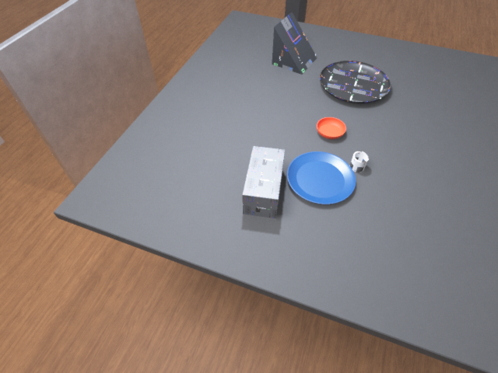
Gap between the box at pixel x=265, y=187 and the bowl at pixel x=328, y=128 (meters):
0.165
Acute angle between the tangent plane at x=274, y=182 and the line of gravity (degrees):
90
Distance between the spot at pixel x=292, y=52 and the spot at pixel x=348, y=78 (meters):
0.208
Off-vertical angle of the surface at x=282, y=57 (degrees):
0
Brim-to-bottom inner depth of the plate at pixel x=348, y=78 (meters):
0.020
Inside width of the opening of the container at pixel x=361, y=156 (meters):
0.034
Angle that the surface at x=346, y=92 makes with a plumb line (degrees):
90
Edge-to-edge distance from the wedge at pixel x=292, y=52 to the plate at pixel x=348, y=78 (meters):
0.065
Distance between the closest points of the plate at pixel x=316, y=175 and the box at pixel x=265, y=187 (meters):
0.012
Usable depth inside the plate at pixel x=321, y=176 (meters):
0.010
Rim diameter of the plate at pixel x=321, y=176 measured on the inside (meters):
0.169
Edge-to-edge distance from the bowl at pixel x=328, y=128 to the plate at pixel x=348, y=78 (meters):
0.094
